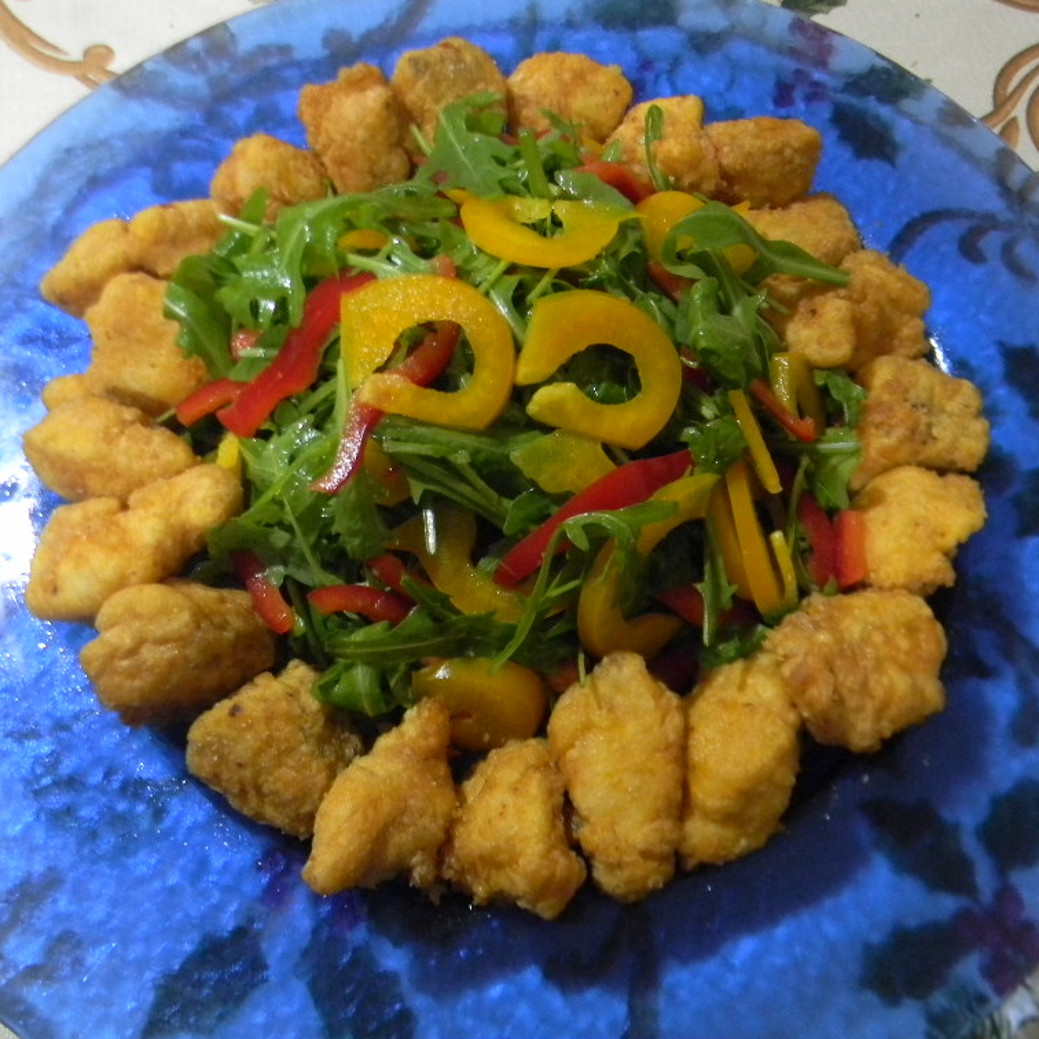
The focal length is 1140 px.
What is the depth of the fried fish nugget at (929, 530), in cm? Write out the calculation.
Edges: (856, 507), (986, 507)
Real size ≈ 3.5 cm
Size in the image = 986 - 856 = 130 px
Depth = focal length × real size / size in the image = 1140 × 3.5 / 130 = 30.7 cm
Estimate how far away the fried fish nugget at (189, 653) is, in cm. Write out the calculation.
Edges: (80, 652), (275, 652)
Real size ≈ 5.0 cm
Size in the image = 275 - 80 = 195 px
Depth = focal length × real size / size in the image = 1140 × 5.0 / 195 = 29.2 cm
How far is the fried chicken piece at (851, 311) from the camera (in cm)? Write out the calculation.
Edges: (782, 327), (926, 327)
Real size ≈ 4.2 cm
Size in the image = 926 - 782 = 144 px
Depth = focal length × real size / size in the image = 1140 × 4.2 / 144 = 33.2 cm
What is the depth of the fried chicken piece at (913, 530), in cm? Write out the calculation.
Edges: (856, 508), (986, 509)
Real size ≈ 3.5 cm
Size in the image = √((986 - 856)² + (509 - 508)²) = 130 px
Depth = focal length × real size / size in the image = 1140 × 3.5 / 130 = 30.7 cm
